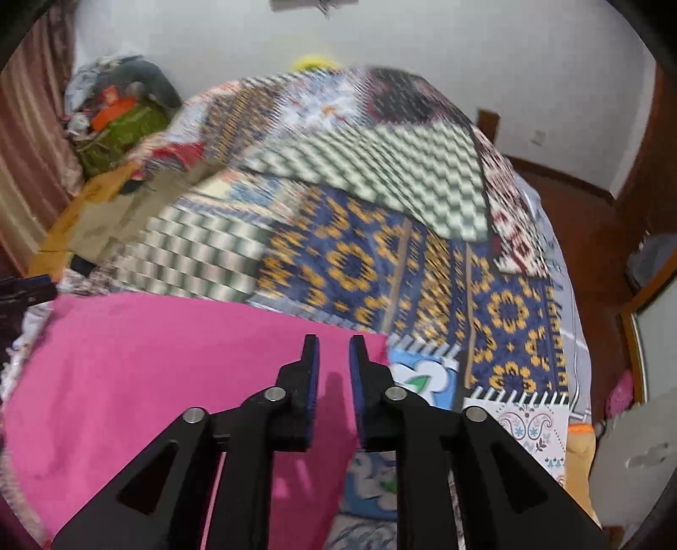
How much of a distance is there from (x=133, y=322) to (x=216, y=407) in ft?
0.34

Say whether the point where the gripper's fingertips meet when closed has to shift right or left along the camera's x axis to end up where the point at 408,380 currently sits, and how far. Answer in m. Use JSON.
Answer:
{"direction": "right", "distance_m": 0.056}

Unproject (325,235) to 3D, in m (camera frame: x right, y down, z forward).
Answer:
(-0.005, -0.039, 0.219)

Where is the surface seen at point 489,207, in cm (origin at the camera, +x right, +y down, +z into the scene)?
(17.3, -8.0, 24.1)

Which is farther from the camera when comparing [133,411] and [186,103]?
[186,103]

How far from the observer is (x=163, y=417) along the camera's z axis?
0.397ft

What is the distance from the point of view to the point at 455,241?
24.2 cm

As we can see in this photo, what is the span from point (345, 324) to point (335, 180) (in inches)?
5.44

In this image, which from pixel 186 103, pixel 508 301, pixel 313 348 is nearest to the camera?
pixel 313 348

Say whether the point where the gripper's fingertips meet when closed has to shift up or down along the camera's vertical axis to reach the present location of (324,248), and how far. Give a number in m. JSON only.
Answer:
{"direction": "up", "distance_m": 0.063}

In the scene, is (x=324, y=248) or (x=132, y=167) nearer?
(x=324, y=248)

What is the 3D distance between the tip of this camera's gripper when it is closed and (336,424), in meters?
0.05

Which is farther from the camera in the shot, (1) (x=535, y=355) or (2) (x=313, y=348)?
(1) (x=535, y=355)

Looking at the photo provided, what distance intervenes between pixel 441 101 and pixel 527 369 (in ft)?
1.35

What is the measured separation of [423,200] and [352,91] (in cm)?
29.0

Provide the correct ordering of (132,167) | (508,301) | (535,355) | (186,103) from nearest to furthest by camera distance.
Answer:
(535,355) → (508,301) → (186,103) → (132,167)

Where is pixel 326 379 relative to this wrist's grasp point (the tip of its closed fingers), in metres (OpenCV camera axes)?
(-0.004, 0.025, 0.025)

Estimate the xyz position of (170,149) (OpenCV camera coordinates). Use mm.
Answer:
(-365, -298, 455)

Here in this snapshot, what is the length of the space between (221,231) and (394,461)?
223mm

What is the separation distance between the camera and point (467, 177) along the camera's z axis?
25.7 centimetres

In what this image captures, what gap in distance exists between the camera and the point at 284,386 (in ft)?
0.28

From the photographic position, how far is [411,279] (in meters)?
0.21

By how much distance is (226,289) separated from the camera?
0.675 ft

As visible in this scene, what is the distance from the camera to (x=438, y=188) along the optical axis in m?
0.27

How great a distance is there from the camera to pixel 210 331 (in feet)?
0.55

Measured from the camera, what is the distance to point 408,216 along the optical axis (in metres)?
0.24

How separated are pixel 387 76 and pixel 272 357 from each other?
512mm
